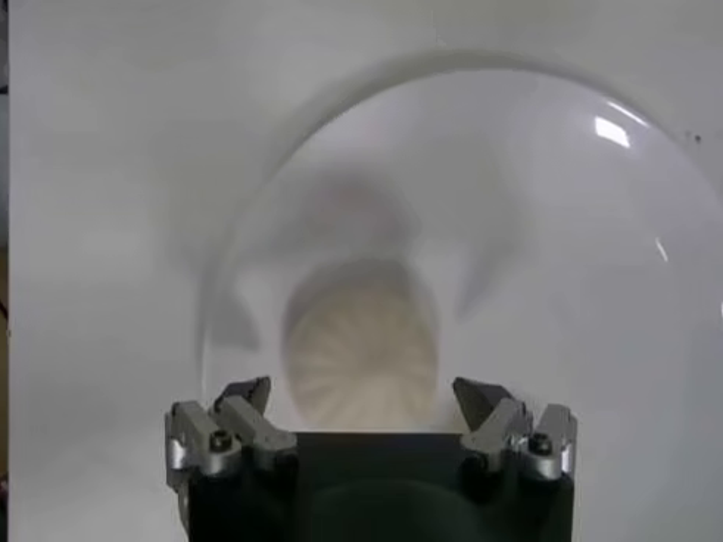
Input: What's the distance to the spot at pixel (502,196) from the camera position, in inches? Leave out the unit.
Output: 11.0
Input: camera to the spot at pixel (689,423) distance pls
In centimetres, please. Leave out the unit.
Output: 29.8
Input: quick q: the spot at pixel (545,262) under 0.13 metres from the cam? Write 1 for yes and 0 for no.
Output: 0
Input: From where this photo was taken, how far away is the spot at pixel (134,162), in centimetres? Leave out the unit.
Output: 25.4
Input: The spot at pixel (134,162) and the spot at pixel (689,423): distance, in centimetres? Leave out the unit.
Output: 35.3
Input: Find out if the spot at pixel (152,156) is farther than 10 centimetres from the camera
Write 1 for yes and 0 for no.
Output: 1
